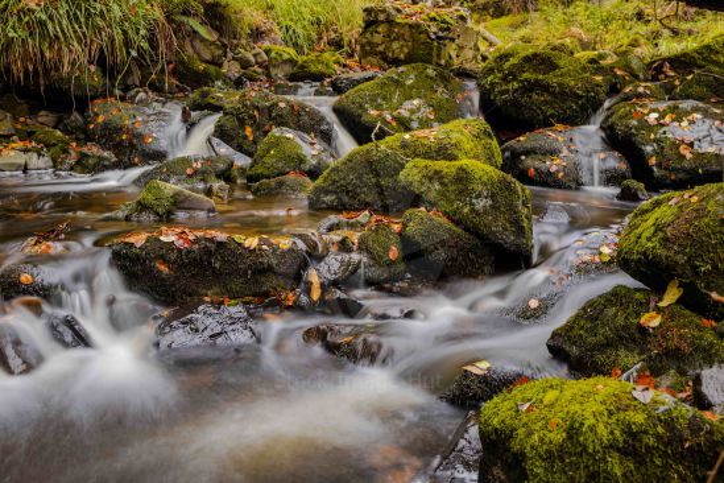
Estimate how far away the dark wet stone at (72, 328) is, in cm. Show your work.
Edges: (47, 317), (91, 346)
Real size ≈ 41.0 cm
Apparent size = √((91 − 47)² + (346 − 317)²) = 53 px
Focal length ≈ 530 px
Depth = focal length × real size / apparent size = 530 × 41.0 / 53 = 410.0 cm
